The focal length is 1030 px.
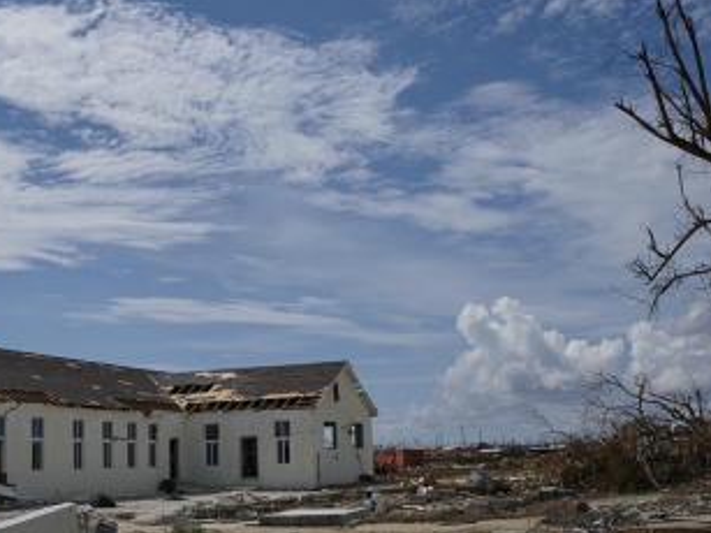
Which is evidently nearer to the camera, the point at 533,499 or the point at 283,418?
the point at 533,499

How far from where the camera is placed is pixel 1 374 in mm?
33526

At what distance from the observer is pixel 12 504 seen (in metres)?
28.4

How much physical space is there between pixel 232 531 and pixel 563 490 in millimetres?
9093

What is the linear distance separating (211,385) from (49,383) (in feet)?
32.6

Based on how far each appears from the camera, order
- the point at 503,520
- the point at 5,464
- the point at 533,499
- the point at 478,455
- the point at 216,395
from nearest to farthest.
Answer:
the point at 503,520 → the point at 533,499 → the point at 5,464 → the point at 216,395 → the point at 478,455

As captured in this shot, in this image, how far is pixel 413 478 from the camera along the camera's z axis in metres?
44.9

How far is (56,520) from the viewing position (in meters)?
13.8

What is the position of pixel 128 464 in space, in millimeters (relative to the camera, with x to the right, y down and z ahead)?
(-8388, 7329, 37397)

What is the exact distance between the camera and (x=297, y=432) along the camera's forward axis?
130 feet

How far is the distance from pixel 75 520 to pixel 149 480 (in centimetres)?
2350

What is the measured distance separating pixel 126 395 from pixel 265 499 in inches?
413

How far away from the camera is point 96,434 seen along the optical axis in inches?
1403

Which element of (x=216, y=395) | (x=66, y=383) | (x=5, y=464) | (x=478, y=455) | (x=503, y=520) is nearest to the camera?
(x=503, y=520)

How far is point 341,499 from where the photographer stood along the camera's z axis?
30.6 metres

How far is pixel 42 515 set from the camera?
503 inches

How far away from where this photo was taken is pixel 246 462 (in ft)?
135

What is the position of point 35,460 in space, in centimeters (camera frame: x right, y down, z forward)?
(-1020, 618, 3220)

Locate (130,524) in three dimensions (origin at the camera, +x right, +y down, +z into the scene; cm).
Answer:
(-503, 578, 2261)

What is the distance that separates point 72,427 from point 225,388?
1041cm

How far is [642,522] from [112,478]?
23364mm

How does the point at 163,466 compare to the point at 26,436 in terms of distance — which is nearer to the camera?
the point at 26,436

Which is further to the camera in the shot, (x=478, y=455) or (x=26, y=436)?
(x=478, y=455)
